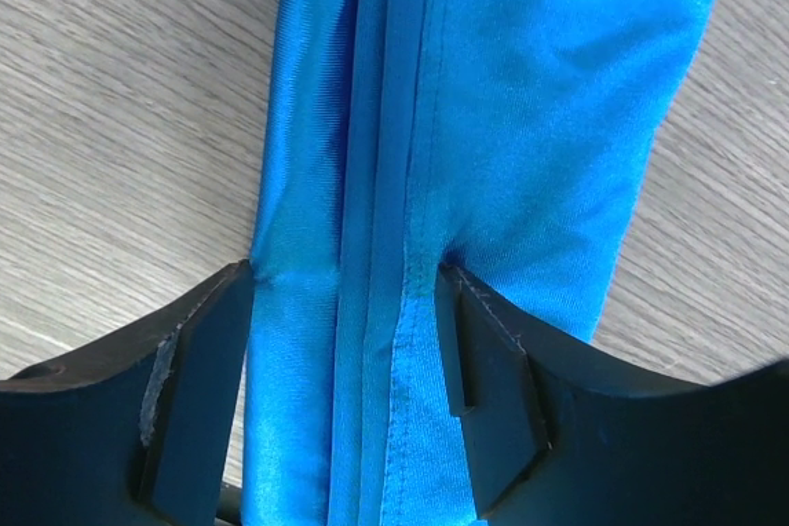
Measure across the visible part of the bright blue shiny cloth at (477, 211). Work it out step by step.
Actual size ~ 9.7 cm
Edges: (262, 191), (625, 226)
Apparent size = sqrt((625 - 262)**2 + (226 - 191)**2) = 365 px
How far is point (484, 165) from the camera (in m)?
0.13
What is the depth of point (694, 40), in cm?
12.3
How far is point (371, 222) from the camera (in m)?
0.14
